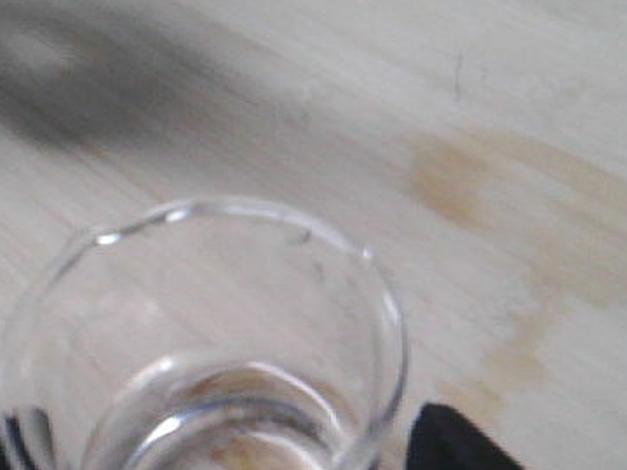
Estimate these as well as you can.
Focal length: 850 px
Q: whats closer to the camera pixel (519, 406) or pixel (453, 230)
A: pixel (519, 406)
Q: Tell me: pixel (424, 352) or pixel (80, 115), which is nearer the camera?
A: pixel (424, 352)
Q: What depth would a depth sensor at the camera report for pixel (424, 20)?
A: 25.1 cm
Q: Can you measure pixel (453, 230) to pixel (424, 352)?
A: 3.4 cm
